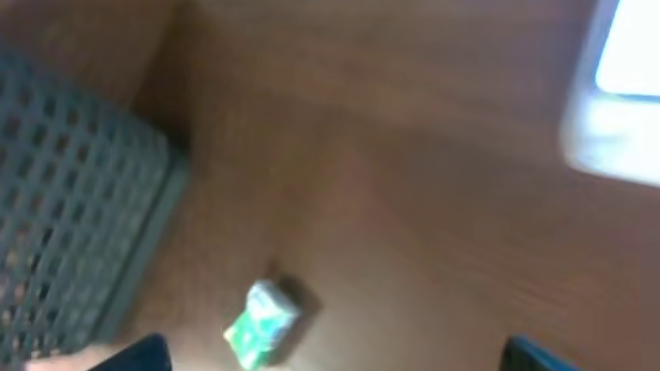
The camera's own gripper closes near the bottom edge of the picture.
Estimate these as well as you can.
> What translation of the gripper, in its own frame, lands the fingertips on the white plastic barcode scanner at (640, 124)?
Right by 19.8 centimetres / up by 2.0 centimetres / forward by 17.9 centimetres.
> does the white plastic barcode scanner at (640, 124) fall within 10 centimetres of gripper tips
No.
